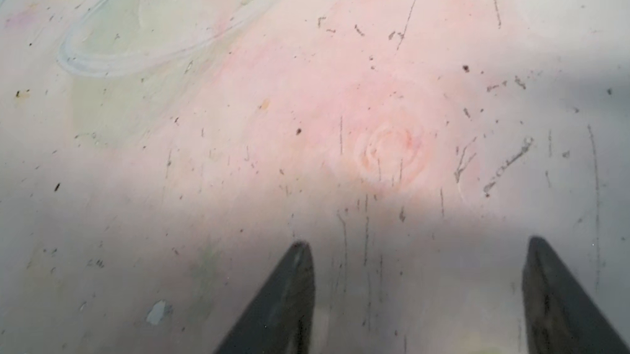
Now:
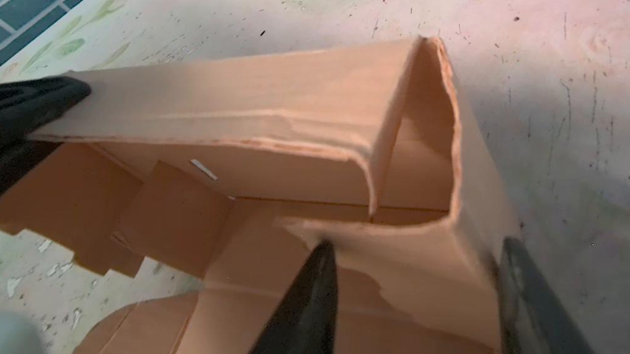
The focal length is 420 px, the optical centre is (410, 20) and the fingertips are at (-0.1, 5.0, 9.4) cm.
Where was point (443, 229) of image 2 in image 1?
out of view
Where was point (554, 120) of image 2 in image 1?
[333, 268]
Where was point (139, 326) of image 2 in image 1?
out of view
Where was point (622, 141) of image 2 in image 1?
[389, 285]
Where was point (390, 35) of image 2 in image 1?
[183, 172]
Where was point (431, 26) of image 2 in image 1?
[221, 154]
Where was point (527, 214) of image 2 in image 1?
out of view
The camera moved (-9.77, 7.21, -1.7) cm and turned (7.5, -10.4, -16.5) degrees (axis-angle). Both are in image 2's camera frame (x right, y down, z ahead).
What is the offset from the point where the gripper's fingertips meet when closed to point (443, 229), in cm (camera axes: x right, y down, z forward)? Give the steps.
Same point in image 1: out of view, so can't triangulate
Depth ≈ 7.9 cm
Right of the camera ≈ 0.6 cm
Down from the camera ≈ 3.7 cm
Offset = (right, down, depth) - fingertips = (0.6, 3.7, 7.9) - (-0.1, 5.0, 9.4) = (0.7, -1.3, -1.5) cm
Between the fingers? no
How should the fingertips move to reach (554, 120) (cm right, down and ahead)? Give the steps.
Same point in image 1: (333, 268)
Lens distortion: small
Corrected for the turn = (333, 268) rotated by (-7.5, 10.4, 16.5) degrees = (327, 314)
Disparity in x = 327 - 554 = -227 px
Pixels from centre = 327 - 410 = -83 px
Depth = (focal length × move right - pixels from centre × move ahead) / disparity = (420 × (-9.77) - (-83) × (-1.7)) / (-227) = (-4103.4 - 141.1) / (-227) = -4244.5 / (-227) = 18.7 cm
Right of the camera ≈ 6.4 cm
Down from the camera ≈ 4.1 cm
Offset = (right, down, depth) - fingertips = (6.4, 4.1, 18.7) - (-0.1, 5.0, 9.4) = (6.5, -0.9, 9.3) cm
Between the fingers? no
